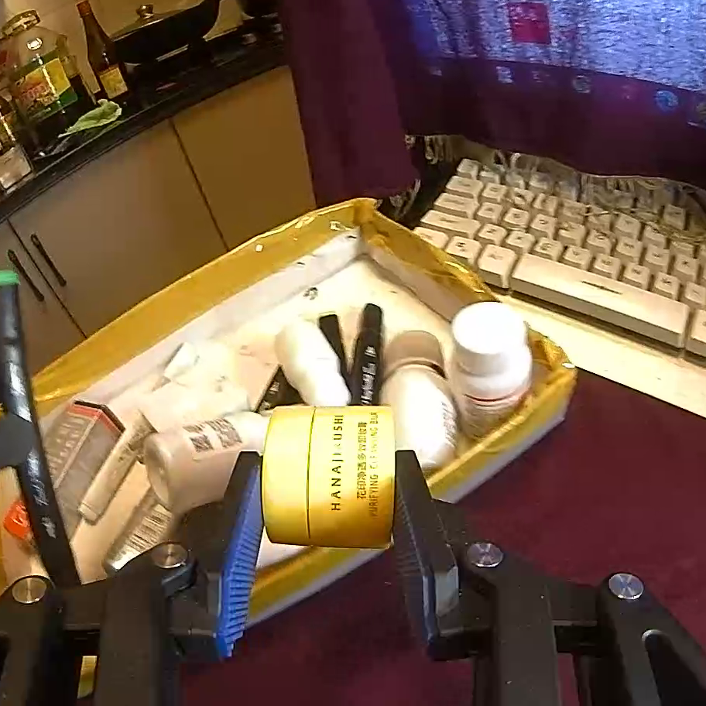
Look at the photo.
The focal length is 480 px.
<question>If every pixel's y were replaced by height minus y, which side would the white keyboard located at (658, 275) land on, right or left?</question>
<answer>Right.</answer>
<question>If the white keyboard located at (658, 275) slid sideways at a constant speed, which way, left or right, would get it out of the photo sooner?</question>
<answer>Right.</answer>
